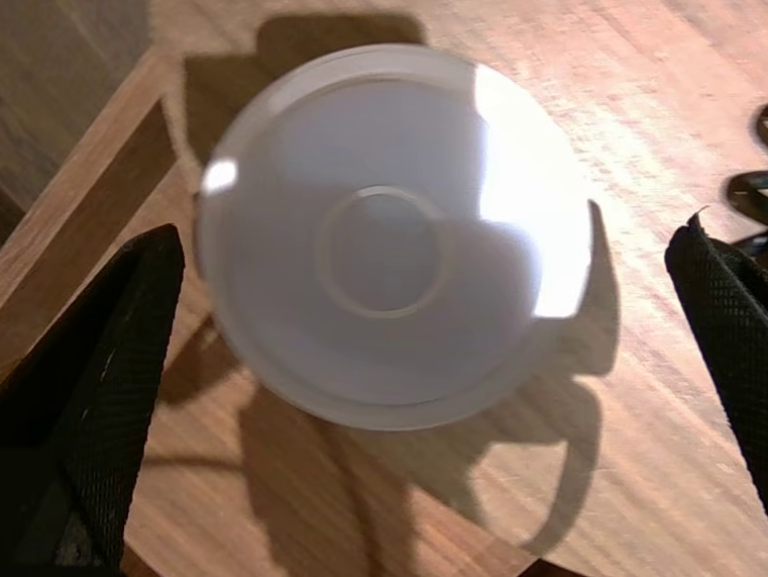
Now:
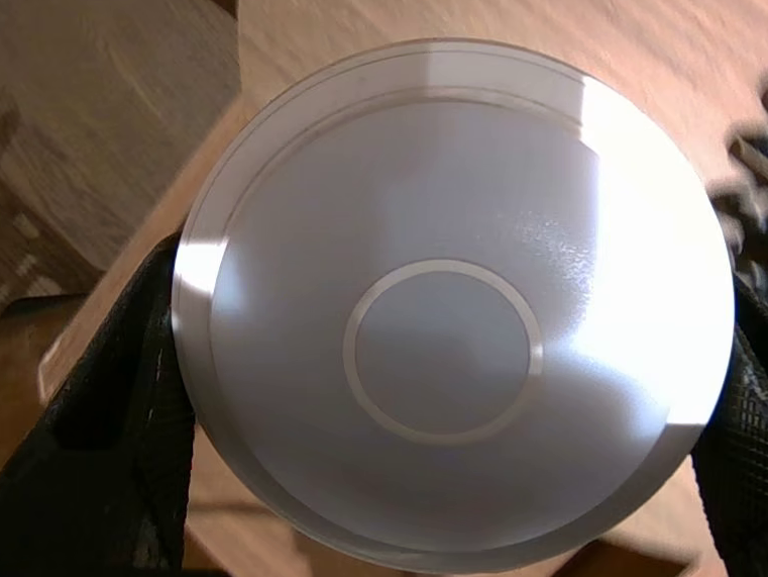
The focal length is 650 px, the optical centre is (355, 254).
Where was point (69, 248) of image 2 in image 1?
[6, 199]
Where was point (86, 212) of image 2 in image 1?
[24, 161]
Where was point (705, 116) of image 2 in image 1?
[729, 86]
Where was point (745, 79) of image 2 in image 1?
out of view
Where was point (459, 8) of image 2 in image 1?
out of view
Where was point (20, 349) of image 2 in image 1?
out of view
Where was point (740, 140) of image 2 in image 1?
out of view
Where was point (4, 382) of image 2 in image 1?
out of view
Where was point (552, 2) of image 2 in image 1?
out of view
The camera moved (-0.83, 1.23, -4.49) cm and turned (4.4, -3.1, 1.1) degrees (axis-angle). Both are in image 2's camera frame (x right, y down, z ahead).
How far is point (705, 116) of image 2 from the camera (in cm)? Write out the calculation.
In image 1: (729, 86)
Lens distortion: small
Without the rotation = (729, 86) rotated by (-4.4, 3.1, -1.1) degrees = (767, 126)
Disparity in x = 767 - 705 = 62 px
Pixels from centre = 767 - 355 = 412 px
Depth = (focal length * move right - pixels from centre * move ahead) / disparity = (650 * (-0.83) - 412 * (-4.49)) / 62 = (-539.5 - (-1849.88)) / 62 = 1310.38 / 62 = 21.1 cm
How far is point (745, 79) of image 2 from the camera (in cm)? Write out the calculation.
In image 1: out of view, so can't triangulate
Depth: about 20.8 cm
